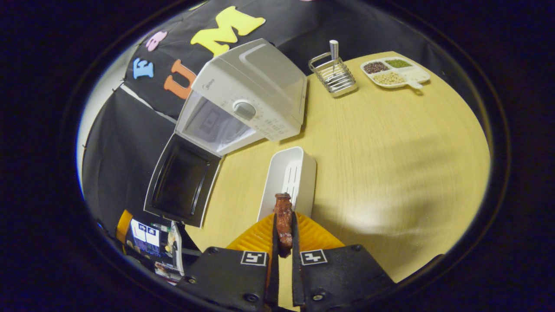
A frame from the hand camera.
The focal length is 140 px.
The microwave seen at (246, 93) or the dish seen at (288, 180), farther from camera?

The dish.

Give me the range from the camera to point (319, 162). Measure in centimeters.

24.6 cm.

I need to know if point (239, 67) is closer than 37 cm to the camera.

Yes.

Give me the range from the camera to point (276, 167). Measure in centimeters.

24.9 cm.

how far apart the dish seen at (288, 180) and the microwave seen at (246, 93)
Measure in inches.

7.4 in.

